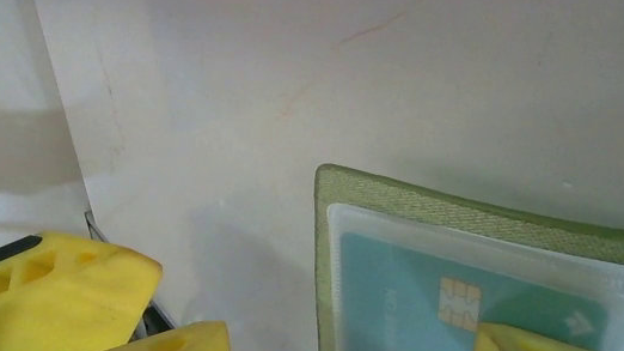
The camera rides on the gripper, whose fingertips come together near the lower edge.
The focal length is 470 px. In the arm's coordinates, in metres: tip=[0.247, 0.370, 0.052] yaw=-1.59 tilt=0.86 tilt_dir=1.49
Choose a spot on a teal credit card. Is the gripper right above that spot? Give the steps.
Teal credit card: pixel (445, 302)
Where the gripper would land: (428, 297)
Gap right in the image ≈ 0.004 m
Gap up in the image ≈ 0.001 m
Image right, in the arm's axes = (cos(yaw), sin(yaw)) = (cos(-1.59), sin(-1.59)) = (-0.019, -1.000)
Image up, in the arm's axes = (-sin(yaw), cos(yaw)) = (1.000, -0.019)
Move = gap right · image right + gap up · image up = 0.004 · (-0.019, -1.000) + 0.001 · (1.000, -0.019) = (0.001, -0.004) m
Goal = tip + move = (0.247, 0.370) + (0.001, -0.004) = (0.248, 0.366) m
Distance to move = √(0.001² + (-0.004)²) = 0.004 m
Lined up (within 0.02 m)? 0.004 < 0.02, so yes
